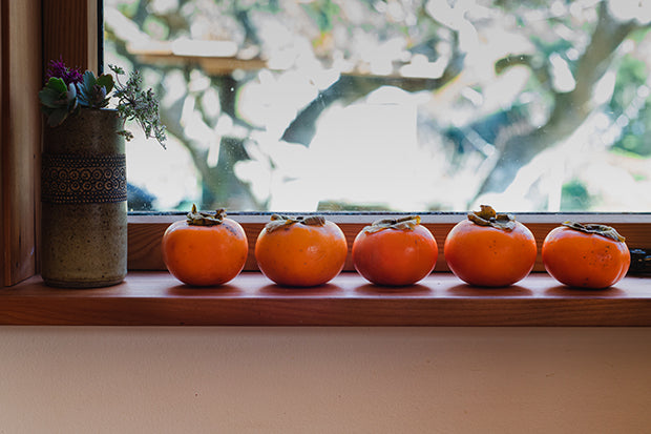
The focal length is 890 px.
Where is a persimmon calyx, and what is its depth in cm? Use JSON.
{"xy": [596, 230], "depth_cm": 78.7}
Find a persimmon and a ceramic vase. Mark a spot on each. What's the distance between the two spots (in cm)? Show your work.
Persimmon: pixel (300, 250), depth ≈ 76.0 cm
Ceramic vase: pixel (83, 201), depth ≈ 75.7 cm
Difference in the image plane ≈ 18.9 cm
Depth difference = 76.0 − 75.7 = 0.3 cm
Distance = √(difference in the image plane² + depth difference²) = √(18.9² + 0.3²) = 18.9 cm
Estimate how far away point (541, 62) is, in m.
0.898
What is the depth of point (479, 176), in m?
0.904
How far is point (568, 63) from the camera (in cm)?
89.8
